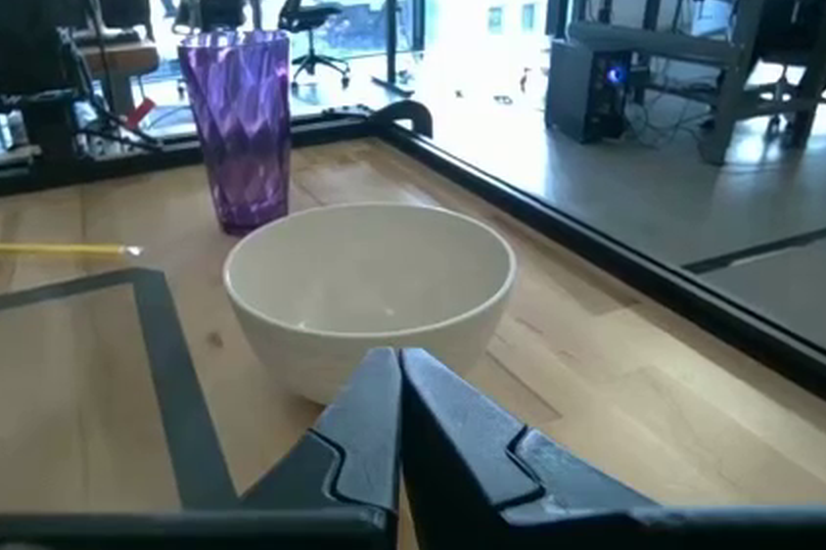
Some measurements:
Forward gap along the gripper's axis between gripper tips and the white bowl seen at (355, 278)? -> approximately 271 millimetres
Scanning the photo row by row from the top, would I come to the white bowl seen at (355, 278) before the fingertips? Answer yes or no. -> yes
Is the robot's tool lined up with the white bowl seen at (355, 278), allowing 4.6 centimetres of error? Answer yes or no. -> no
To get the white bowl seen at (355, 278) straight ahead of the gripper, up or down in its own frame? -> down
